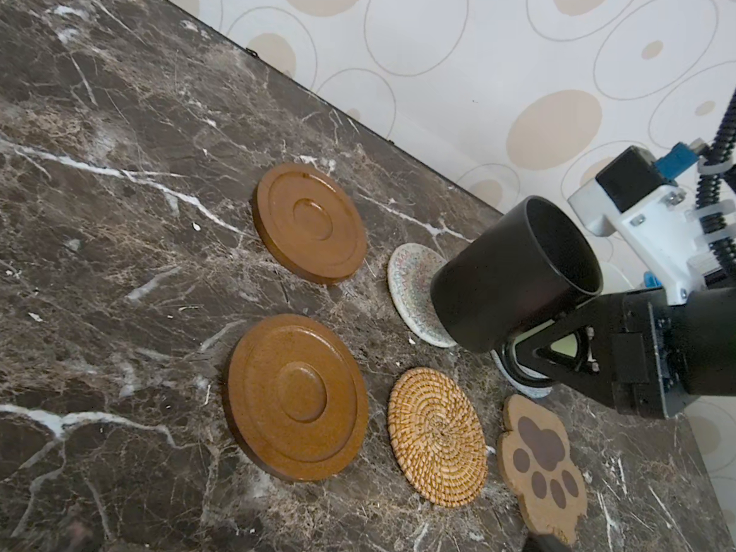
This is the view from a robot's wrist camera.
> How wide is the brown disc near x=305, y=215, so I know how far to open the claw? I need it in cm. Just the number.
10.7
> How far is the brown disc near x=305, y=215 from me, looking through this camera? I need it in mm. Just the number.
368
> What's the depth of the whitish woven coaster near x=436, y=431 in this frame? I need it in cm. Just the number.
35.1
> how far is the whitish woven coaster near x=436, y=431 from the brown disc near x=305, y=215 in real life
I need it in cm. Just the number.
20.2
